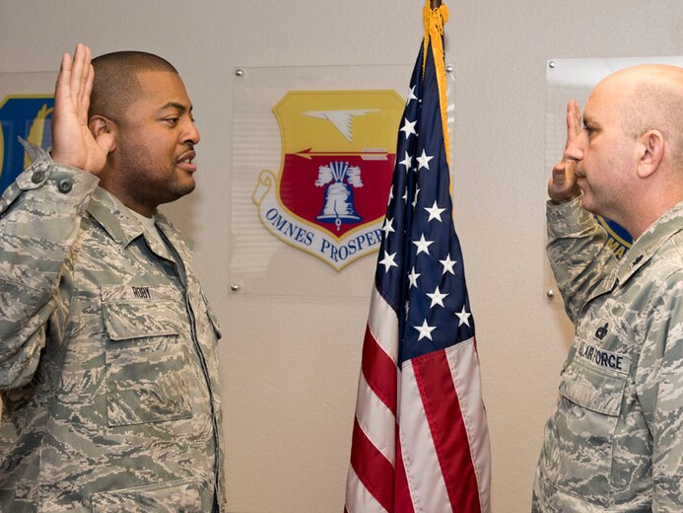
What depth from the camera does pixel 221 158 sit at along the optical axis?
2.73m

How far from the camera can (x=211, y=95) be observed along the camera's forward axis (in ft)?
8.96

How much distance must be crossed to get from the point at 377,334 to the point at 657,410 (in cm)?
91

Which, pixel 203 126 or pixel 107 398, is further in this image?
pixel 203 126

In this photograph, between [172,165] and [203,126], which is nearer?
[172,165]

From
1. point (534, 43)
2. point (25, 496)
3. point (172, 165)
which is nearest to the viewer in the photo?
point (25, 496)

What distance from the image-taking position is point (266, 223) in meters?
2.69

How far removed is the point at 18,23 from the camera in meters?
2.85

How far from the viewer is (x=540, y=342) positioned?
2.53m

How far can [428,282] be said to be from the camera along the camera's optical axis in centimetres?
209

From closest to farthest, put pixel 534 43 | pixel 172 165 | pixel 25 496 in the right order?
1. pixel 25 496
2. pixel 172 165
3. pixel 534 43

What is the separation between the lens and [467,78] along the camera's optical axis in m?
2.57

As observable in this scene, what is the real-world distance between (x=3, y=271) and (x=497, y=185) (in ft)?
5.45

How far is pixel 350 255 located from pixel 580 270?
864 mm

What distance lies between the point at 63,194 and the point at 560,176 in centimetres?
117

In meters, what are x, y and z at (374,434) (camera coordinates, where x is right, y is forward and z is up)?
(0.08, 2.08, -0.46)

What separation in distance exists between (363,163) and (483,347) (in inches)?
28.1

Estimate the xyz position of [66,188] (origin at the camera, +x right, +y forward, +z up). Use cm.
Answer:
(-47, 136, 11)

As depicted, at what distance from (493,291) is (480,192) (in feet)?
1.05

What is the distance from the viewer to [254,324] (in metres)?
2.70

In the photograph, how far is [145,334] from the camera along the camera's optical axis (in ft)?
5.42

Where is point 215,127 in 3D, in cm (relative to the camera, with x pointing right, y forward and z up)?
(-43, 273, 44)

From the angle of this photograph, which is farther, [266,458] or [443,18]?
[266,458]
